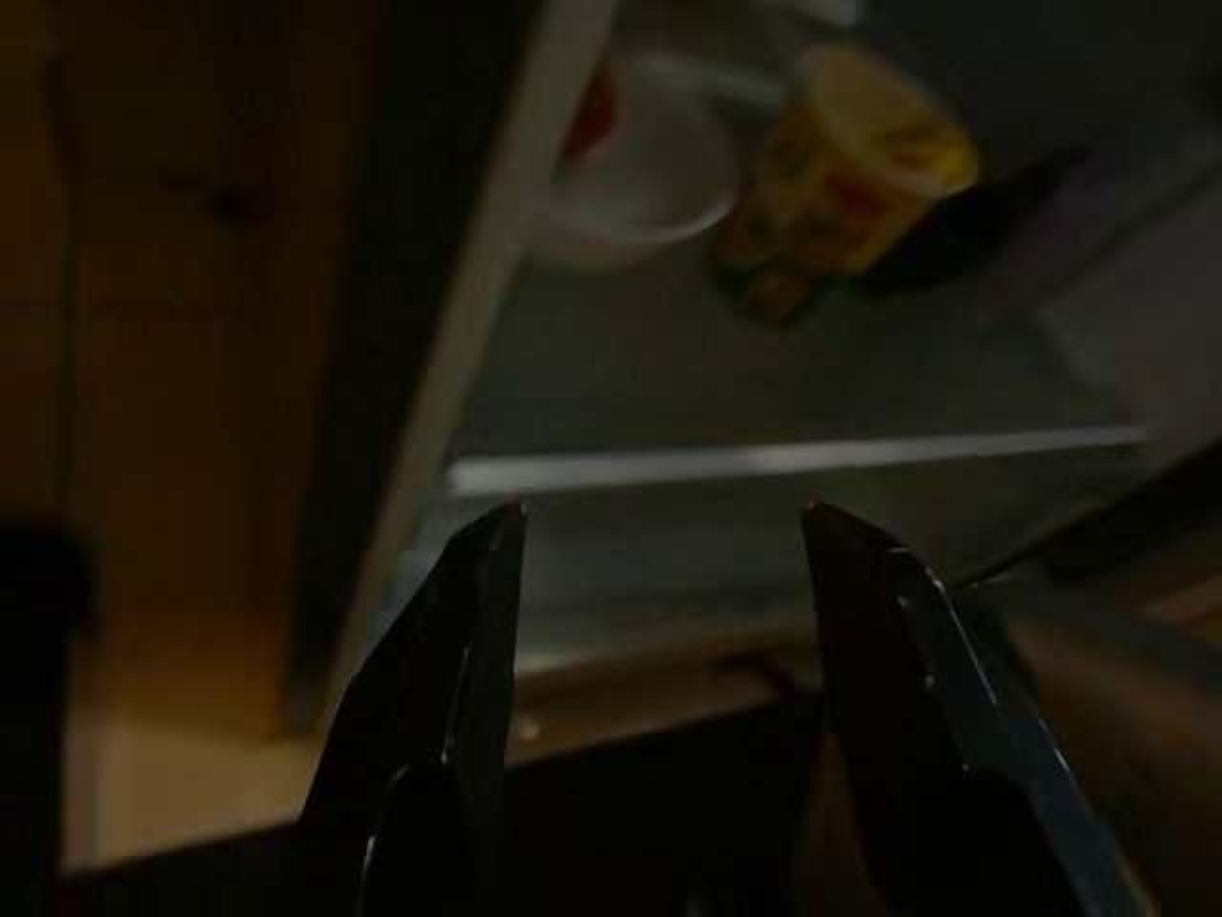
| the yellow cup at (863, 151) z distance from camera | 309 mm. |
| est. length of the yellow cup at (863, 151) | 122 mm. |
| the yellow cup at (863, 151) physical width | 73 mm. |
